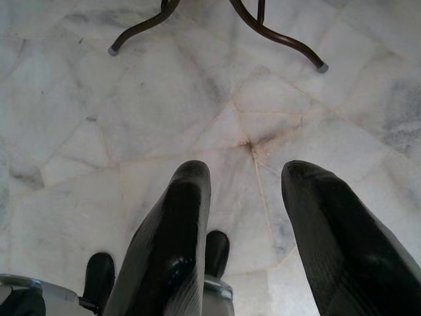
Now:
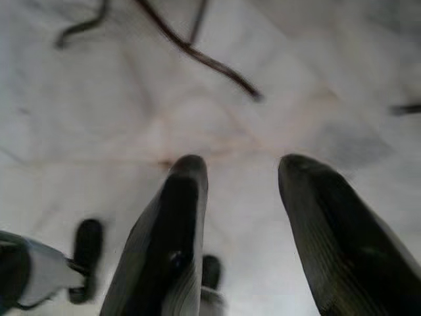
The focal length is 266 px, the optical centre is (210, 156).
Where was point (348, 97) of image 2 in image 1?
[407, 54]
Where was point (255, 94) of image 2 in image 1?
[321, 64]
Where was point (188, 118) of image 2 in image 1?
[258, 98]
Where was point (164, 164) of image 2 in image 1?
[245, 145]
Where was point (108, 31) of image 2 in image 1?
[158, 30]
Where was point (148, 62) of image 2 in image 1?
[205, 52]
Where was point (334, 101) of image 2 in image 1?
[394, 60]
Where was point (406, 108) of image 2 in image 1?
out of view
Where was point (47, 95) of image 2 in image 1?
[111, 100]
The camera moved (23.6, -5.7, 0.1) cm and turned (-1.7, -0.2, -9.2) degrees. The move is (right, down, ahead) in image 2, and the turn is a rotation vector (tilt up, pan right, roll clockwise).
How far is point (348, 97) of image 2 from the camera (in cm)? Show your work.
Same point in image 1: (407, 54)
Lens distortion: small
Without the rotation = (407, 54) rotated by (1.7, 0.2, 9.2) degrees = (425, 78)
Shift in x = 425 - 348 = 77 px
Pixels from centre = 425 - 210 = 215 px
Depth = (focal length * move right - pixels from centre * move ahead) / shift = (266 * 23.6 - 215 * 0.1) / 77 = (6277.6 - 21.5) / 77 = 6256.1 / 77 = 81.2 cm
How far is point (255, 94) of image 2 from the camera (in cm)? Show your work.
Same point in image 1: (321, 64)
Lens distortion: small
Without the rotation = (321, 64) rotated by (1.7, 0.2, 9.2) degrees = (337, 74)
Shift in x = 337 - 255 = 82 px
Pixels from centre = 337 - 210 = 127 px
Depth = (focal length * move right - pixels from centre * move ahead) / shift = (266 * 23.6 - 127 * 0.1) / 82 = (6277.6 - 12.7) / 82 = 6264.9 / 82 = 76.4 cm
